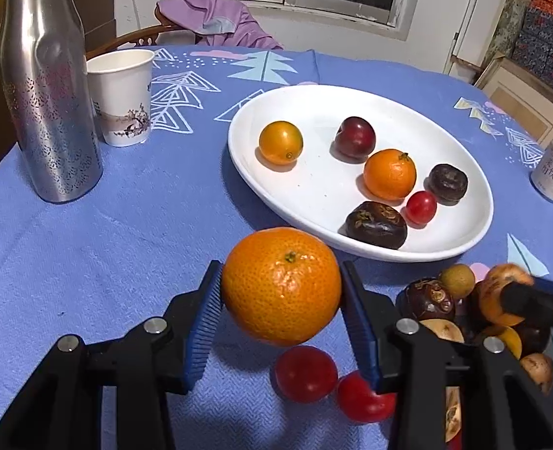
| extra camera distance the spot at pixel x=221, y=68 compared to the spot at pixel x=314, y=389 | 0.277 m |
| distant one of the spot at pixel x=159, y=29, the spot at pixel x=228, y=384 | The spot at pixel x=159, y=29 |
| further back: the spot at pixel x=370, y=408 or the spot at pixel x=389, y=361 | The spot at pixel x=370, y=408 |
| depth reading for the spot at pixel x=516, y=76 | 0.976 m |
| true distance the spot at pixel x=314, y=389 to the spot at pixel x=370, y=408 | 0.030 m |
